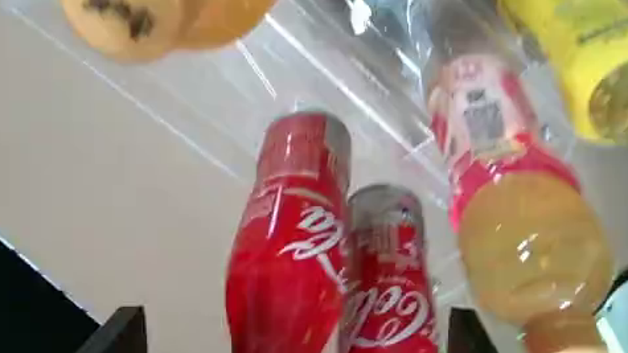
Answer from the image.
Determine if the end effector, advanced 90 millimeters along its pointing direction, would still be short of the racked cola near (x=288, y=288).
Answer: nope
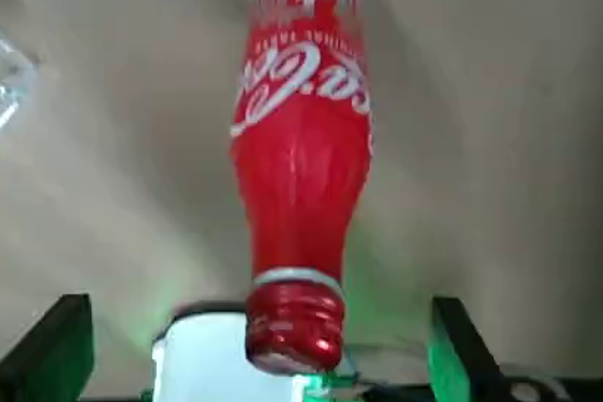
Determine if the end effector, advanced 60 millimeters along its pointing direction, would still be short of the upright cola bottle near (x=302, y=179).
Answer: nope
